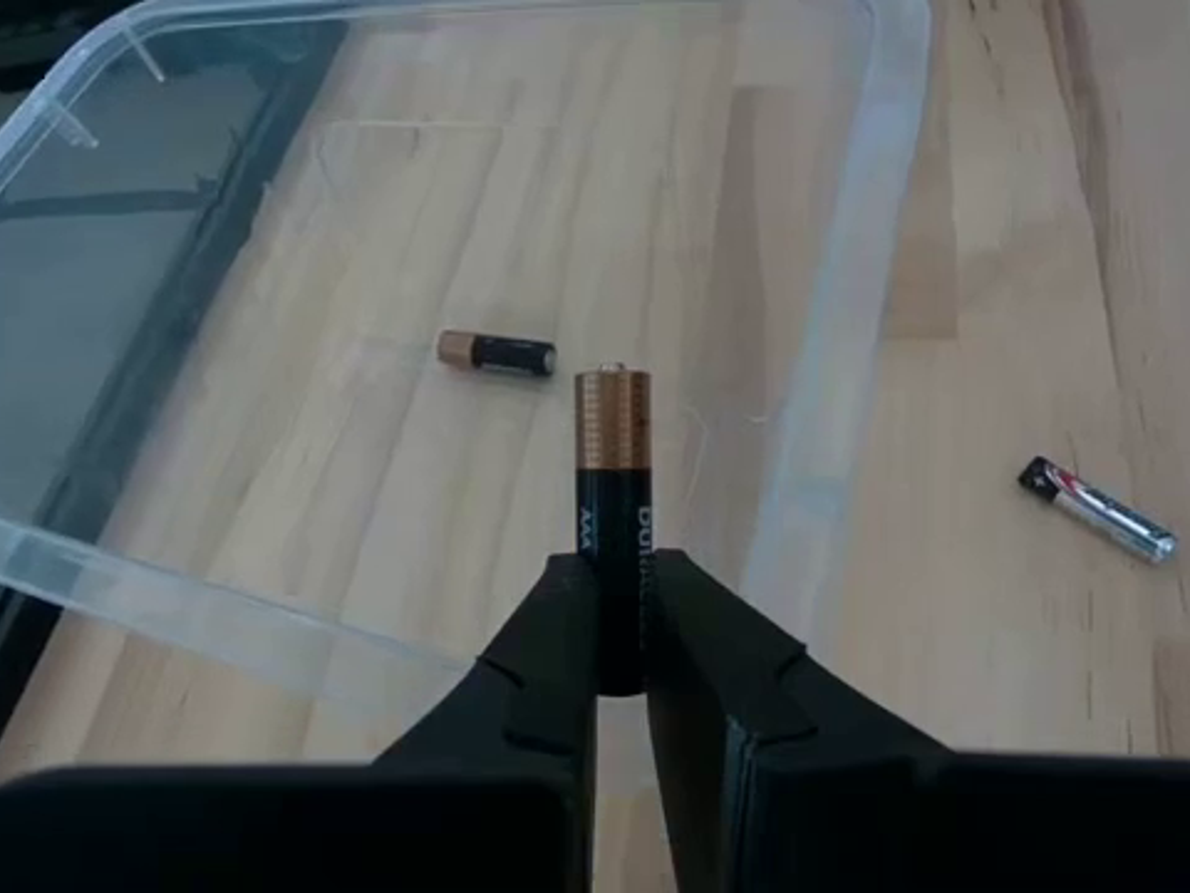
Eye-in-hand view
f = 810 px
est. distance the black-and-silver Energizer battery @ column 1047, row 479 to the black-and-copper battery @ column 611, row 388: 8.2 inches
